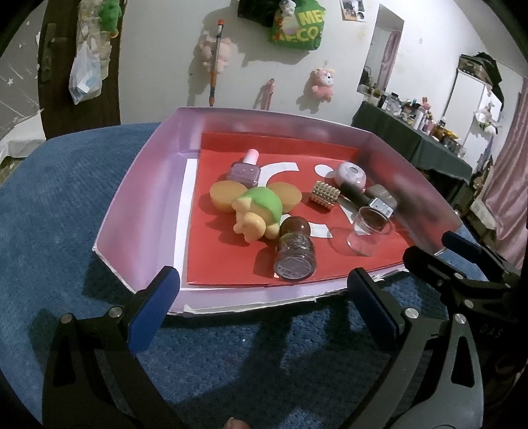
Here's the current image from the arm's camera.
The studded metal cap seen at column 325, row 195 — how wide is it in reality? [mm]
31 mm.
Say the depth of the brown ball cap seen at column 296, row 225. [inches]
6.4 in.
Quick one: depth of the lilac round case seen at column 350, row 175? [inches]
9.9 in.
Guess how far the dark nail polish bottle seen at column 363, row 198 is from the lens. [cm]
22.3 cm.
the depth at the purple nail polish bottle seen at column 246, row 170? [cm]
22.0 cm.
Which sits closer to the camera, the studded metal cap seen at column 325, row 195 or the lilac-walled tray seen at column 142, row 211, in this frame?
The lilac-walled tray.
